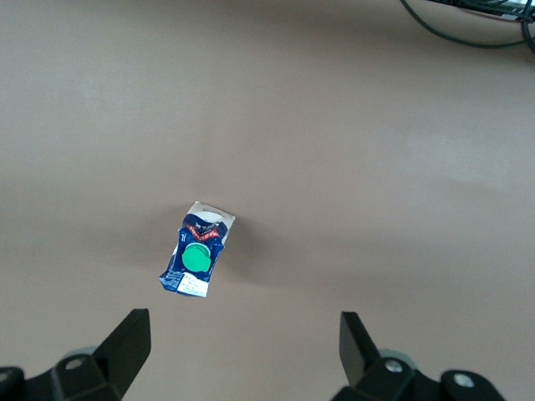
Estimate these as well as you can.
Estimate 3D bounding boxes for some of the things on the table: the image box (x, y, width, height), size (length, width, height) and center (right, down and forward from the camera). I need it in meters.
blue milk carton: [160, 201, 75, 96]; [0.090, 0.068, 0.194]; [-0.093, 0.058, 0.480] m

